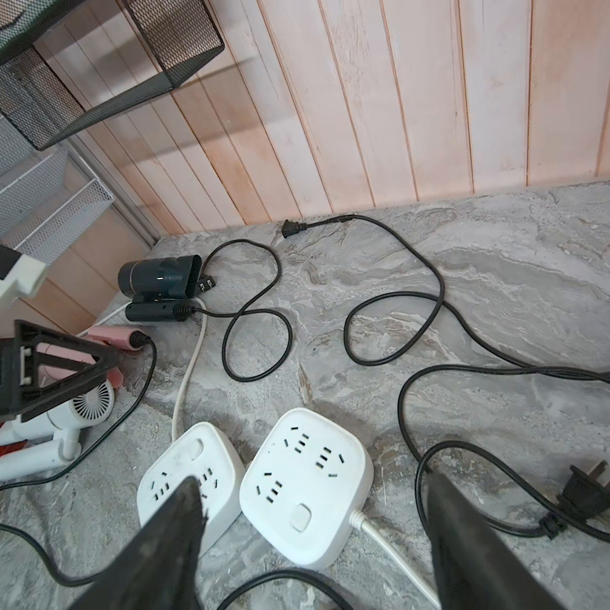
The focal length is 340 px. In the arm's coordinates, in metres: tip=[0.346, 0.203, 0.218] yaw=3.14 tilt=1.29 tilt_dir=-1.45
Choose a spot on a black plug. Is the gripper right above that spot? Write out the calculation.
Black plug: pixel (585, 498)
Where the gripper would land: (443, 600)
Offset right in the image ≈ 0.102 m
Offset up in the image ≈ 0.042 m
Image right, in the arm's axes = (cos(yaw), sin(yaw)) = (cos(3.14), sin(3.14)) = (-1.000, 0.002)
Image up, in the arm's axes = (-sin(yaw), cos(yaw)) = (-0.002, -1.000)
Move = offset right × image right + offset up × image up = 0.102 × (-1.000, 0.002) + 0.042 × (-0.002, -1.000) = (-0.102, -0.042) m
New position = tip + move = (0.346, 0.203) + (-0.102, -0.042) = (0.244, 0.161) m
Distance to move = √((-0.102)² + (-0.042)²) = 0.110 m
Lined up (within 0.02 m)? 0.110 ≥ 0.02, so no
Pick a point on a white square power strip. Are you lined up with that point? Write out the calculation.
White square power strip: pixel (307, 479)
Where the gripper would land: (443, 600)
Offset right in the image ≈ -0.086 m
Offset up in the image ≈ 0.073 m
Image right, in the arm's axes = (cos(yaw), sin(yaw)) = (cos(3.14), sin(3.14)) = (-1.000, 0.002)
Image up, in the arm's axes = (-sin(yaw), cos(yaw)) = (-0.002, -1.000)
Move = offset right × image right + offset up × image up = -0.086 × (-1.000, 0.002) + 0.073 × (-0.002, -1.000) = (0.086, -0.073) m
New position = tip + move = (0.346, 0.203) + (0.086, -0.073) = (0.432, 0.130) m
Distance to move = √(0.086² + (-0.073)²) = 0.113 m
Lined up (within 0.02 m)? 0.113 ≥ 0.02, so no
